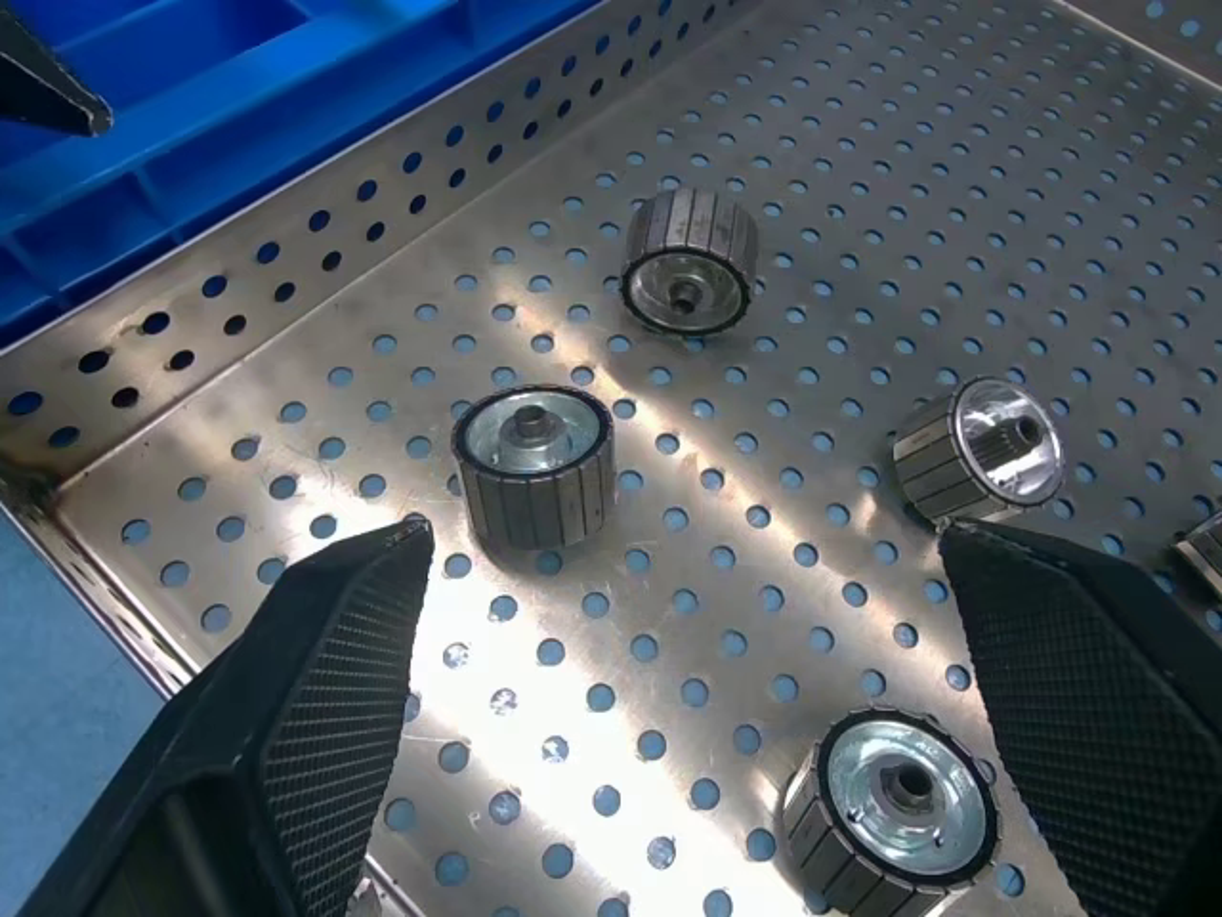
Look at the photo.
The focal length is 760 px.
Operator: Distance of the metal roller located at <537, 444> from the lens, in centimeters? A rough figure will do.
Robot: 18
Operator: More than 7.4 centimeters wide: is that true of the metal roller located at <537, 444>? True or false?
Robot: False.
